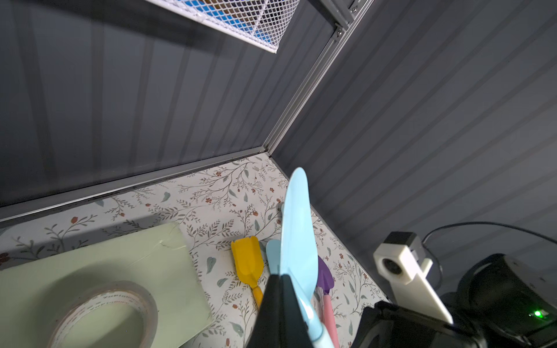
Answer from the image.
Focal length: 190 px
Question: Check: point (x=333, y=59) nearer than 30 cm to camera? Reply YES or NO.
Answer: NO

Question: From this vantage point, how far off is point (x=284, y=291) (cm)?
Answer: about 8.0 cm

Question: Which is farther away in this picture, point (x=471, y=47) or point (x=450, y=205)?
Answer: point (x=450, y=205)

Question: I'd like to know which is nearer the camera: point (x=455, y=213) or point (x=60, y=111).
Answer: point (x=60, y=111)

Question: What's the depth to point (x=249, y=114) (cm)?
Answer: about 57.4 cm

Question: Calculate the distance from point (x=284, y=291) to point (x=249, y=114). (Unit: cm)
Answer: about 54.3 cm

Question: Now find how far point (x=60, y=111) is from point (x=333, y=59). (Unit: cm)
Answer: about 61.6 cm

